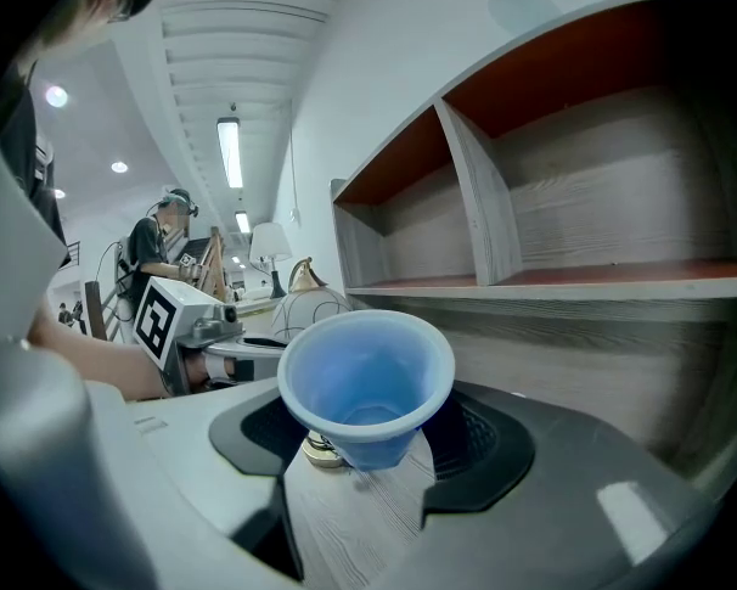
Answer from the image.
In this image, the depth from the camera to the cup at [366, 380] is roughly 10.6 centimeters.
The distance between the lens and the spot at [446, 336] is 35.2 centimeters.
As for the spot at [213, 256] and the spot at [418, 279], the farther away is the spot at [213, 256].
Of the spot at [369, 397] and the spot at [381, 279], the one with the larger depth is the spot at [381, 279].
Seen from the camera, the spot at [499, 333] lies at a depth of 25.5 centimeters.
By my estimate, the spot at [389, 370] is 10.2 centimeters from the camera.
